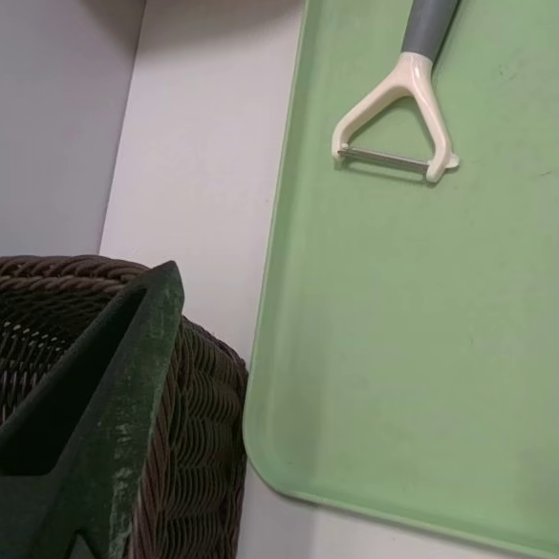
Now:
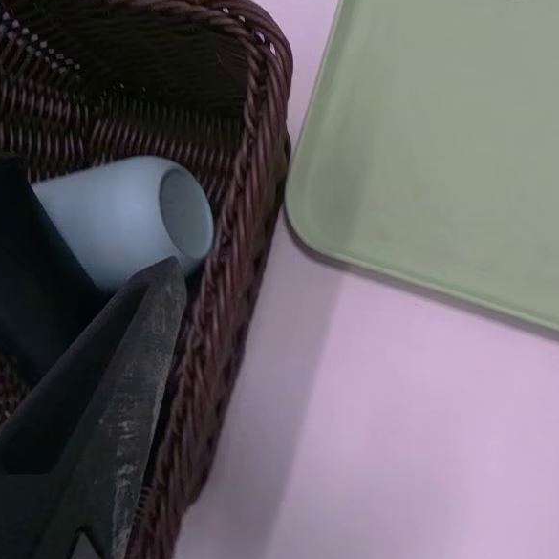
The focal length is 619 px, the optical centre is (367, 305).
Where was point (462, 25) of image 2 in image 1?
[390, 227]
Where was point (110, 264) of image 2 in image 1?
hidden
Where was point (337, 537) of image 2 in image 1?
out of view
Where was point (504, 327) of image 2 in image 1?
[494, 558]
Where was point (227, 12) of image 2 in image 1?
[118, 280]
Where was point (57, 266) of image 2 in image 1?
out of view
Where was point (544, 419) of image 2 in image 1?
out of view
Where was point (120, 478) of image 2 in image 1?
on the gripper
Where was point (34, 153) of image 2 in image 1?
hidden
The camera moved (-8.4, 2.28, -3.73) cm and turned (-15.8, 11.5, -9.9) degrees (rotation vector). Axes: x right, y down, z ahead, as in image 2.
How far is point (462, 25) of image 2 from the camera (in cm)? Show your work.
Match in image 1: (390, 227)
Lens distortion: small
Without the rotation = (390, 227) rotated by (15.8, -11.5, 9.9) degrees = (292, 35)
Parallax in x = 292 - 462 = -170 px
Pixels from centre = 292 - 367 = -75 px
Depth = (focal length * move right - pixels from centre * move ahead) / parallax = (619 * (-8.4) - (-75) * (-3.73)) / (-170) = (-5199.6 - 279.75) / (-170) = -5479.35 / (-170) = 32.2 cm
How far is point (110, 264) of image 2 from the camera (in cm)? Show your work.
Match in image 1: hidden, so can't triangulate
Estimated depth ~ 30.0 cm
